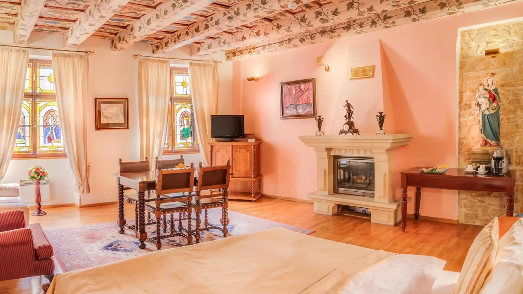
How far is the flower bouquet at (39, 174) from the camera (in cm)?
591.0
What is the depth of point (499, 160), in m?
4.30
